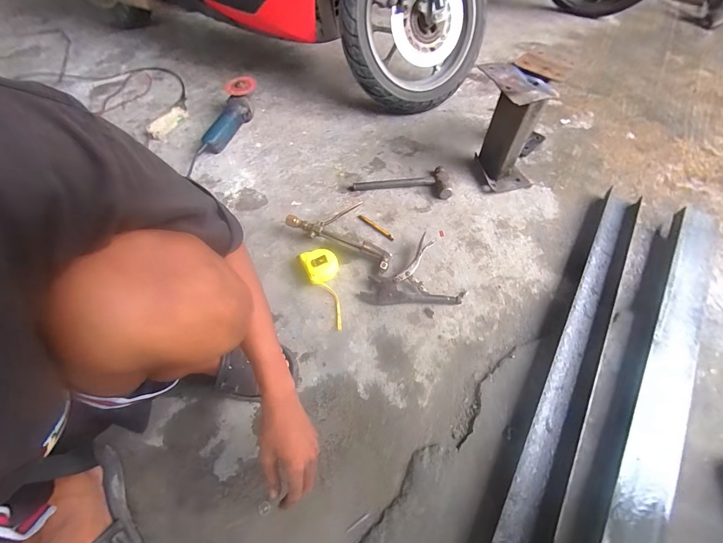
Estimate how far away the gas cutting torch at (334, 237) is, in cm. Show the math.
Opposite edges: (287, 215), (389, 264)
True span across the line of sight ≈ 27.9 cm
Span in the image = √((389 - 287)² + (264 - 215)²) = 113 px
Focal length ≈ 320 px
Distance from the camera = focal length · true span / span in the image = 320 · 27.9 / 113 = 79.0 cm
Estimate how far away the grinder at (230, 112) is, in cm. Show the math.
Opposite edges: (250, 76), (215, 154)
True span across the line of sight ≈ 26.5 cm
Span in the image = √((250 - 215)² + (154 - 76)²) = 85 px
Distance from the camera = focal length · true span / span in the image = 320 · 26.5 / 85 = 99.8 cm
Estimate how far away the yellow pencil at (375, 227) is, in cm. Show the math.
Opposite edges: (358, 215), (394, 239)
True span across the line of sight ≈ 11.0 cm
Span in the image = √((394 - 358)² + (239 - 215)²) = 43 px
Distance from the camera = focal length · true span / span in the image = 320 · 11.0 / 43 = 81.9 cm
